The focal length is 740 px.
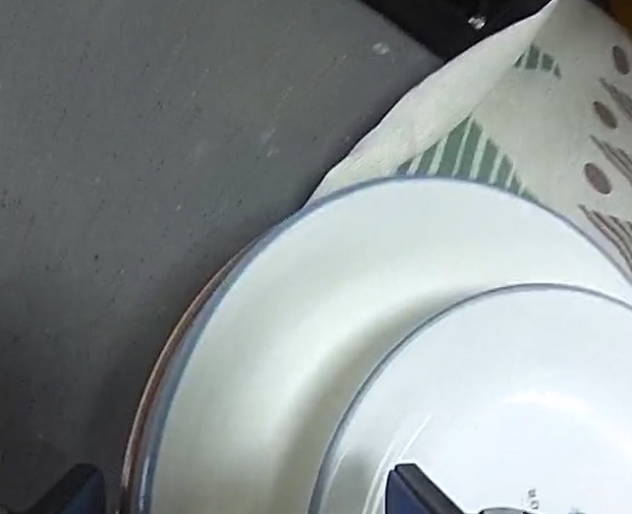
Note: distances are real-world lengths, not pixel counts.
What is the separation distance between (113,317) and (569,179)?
0.679 feet

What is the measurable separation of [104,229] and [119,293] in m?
0.020

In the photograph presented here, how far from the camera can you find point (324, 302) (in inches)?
6.95

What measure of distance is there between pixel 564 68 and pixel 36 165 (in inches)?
9.86

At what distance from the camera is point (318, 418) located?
0.168m

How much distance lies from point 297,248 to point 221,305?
0.083 feet

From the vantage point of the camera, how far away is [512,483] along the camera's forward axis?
196 millimetres

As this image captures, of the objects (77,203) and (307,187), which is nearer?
(77,203)

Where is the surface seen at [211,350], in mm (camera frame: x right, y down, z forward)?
(-22, 20, 154)

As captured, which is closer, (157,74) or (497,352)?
(497,352)

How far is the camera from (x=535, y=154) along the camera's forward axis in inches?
11.84

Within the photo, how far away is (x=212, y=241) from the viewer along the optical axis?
0.220 meters

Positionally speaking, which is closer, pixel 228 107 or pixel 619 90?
pixel 228 107

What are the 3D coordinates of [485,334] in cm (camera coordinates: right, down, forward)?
(4.5, 2.0, 19.2)

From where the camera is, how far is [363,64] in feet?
0.904

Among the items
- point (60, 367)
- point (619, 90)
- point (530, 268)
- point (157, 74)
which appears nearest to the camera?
point (60, 367)

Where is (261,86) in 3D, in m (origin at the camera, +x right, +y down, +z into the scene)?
(-0.018, -0.059, 0.249)

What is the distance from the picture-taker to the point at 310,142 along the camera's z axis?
25.0 cm

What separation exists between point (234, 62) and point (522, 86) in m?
0.136

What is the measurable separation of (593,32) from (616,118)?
49mm

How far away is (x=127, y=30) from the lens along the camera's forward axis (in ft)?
0.757

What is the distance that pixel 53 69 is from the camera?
21.4cm

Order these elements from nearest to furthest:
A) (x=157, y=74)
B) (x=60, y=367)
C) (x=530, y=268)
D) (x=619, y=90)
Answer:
1. (x=60, y=367)
2. (x=530, y=268)
3. (x=157, y=74)
4. (x=619, y=90)
